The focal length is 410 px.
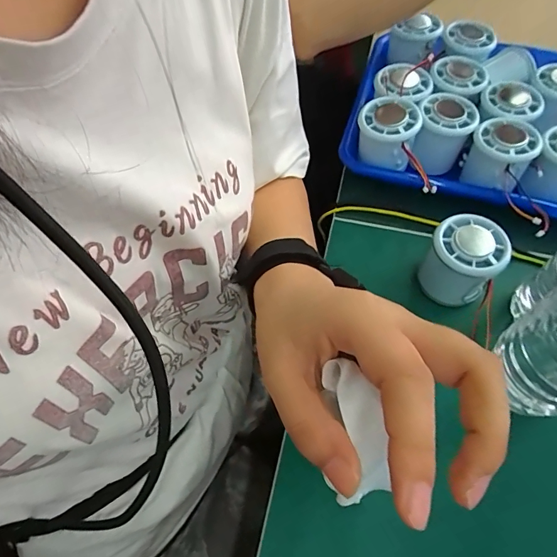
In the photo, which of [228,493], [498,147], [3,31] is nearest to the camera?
[3,31]

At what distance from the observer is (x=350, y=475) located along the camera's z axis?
0.15 m

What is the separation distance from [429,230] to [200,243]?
236 mm

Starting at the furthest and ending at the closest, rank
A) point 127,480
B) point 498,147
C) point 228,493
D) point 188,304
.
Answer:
point 228,493
point 498,147
point 127,480
point 188,304

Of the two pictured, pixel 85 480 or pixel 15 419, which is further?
pixel 85 480

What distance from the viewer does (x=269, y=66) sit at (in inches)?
10.83

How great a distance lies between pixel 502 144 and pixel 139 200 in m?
0.32

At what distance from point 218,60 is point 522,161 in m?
0.28

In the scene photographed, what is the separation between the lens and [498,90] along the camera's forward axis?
1.331 ft

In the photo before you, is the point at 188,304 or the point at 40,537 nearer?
the point at 188,304

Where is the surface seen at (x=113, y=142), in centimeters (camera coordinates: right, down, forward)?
(-7.3, -6.0, 18.5)

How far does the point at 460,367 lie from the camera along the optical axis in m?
0.15

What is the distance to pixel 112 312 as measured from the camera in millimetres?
203

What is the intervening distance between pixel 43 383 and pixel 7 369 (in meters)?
0.02

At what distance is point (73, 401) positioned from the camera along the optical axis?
0.19m

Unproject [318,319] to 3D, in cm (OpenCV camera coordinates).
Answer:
(1.7, 1.8, 17.4)

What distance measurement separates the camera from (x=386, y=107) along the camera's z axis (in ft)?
1.35

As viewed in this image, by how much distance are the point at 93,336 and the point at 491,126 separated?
0.38 metres

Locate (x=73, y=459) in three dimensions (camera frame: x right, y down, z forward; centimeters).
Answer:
(-12.7, 11.3, 24.8)

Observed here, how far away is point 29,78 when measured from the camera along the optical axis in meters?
0.15

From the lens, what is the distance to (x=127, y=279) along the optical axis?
20.8 cm

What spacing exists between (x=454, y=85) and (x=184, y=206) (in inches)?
13.08
